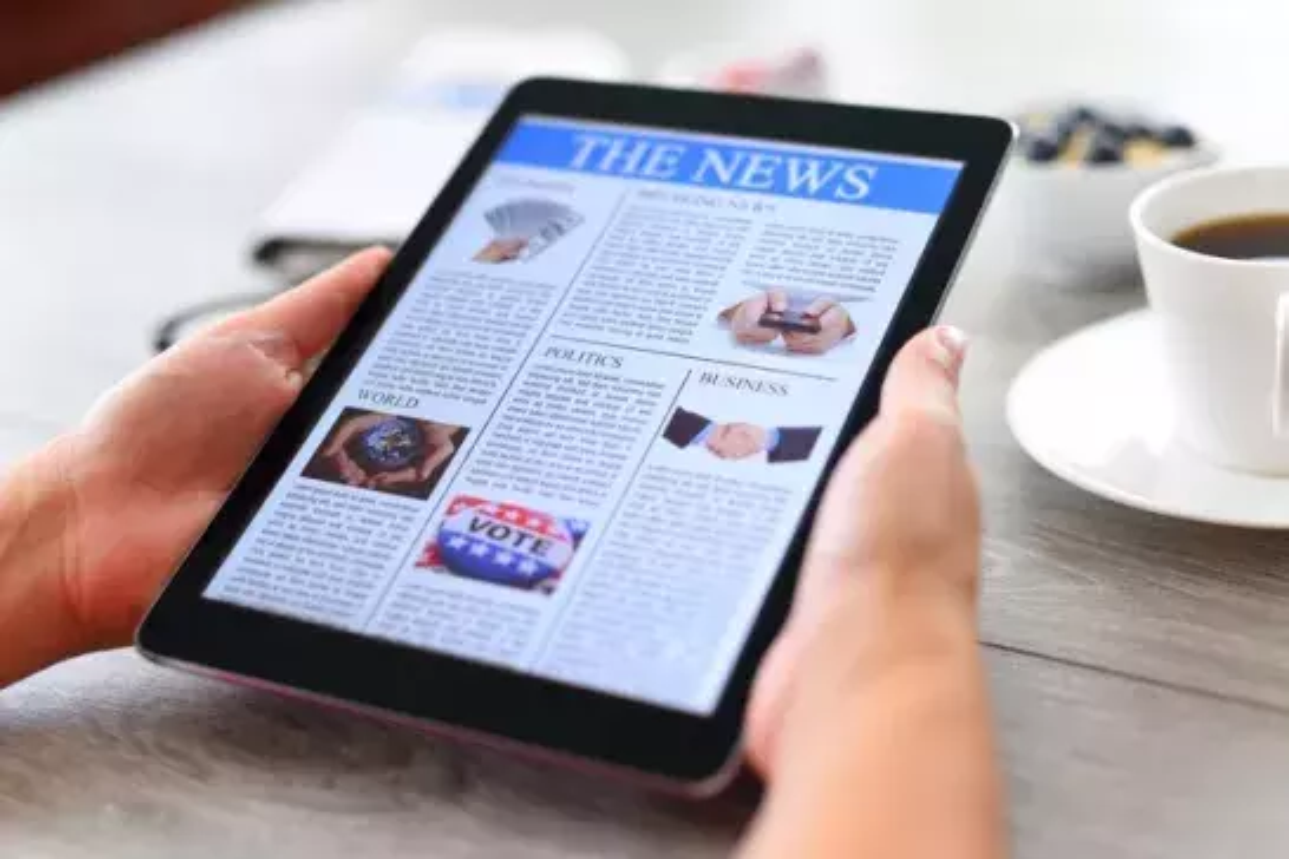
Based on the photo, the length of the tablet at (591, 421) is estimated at two hundred sixty millimetres.
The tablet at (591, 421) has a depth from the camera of seven hundred forty-five millimetres.
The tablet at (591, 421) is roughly one hundred fifty-three millimetres across.
